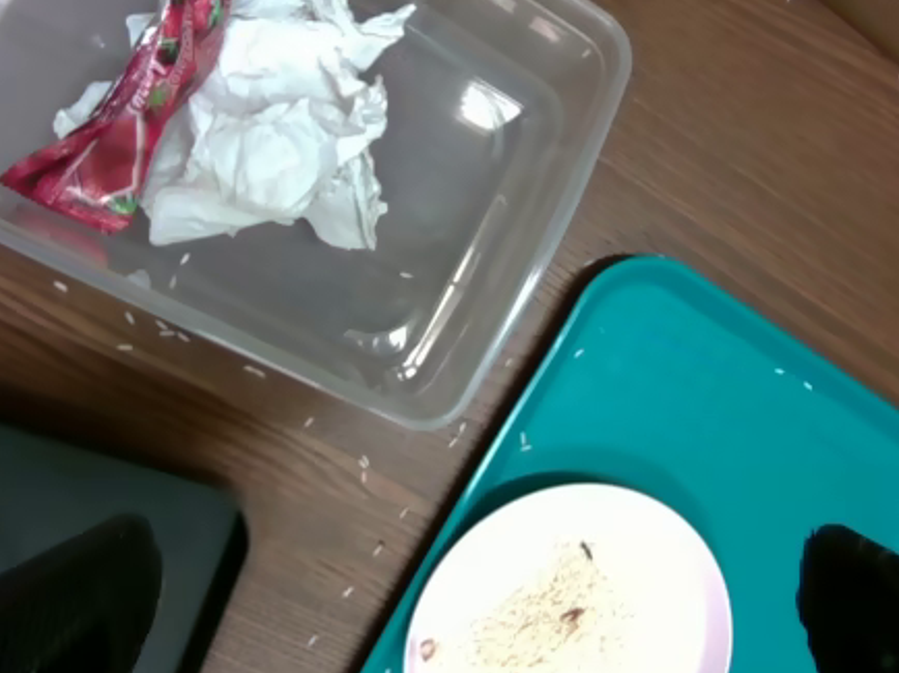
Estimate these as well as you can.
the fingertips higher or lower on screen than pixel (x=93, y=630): higher
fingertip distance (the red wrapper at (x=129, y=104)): 256mm
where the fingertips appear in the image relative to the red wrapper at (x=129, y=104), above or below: below
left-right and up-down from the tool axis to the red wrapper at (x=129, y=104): left 144mm; up 28mm
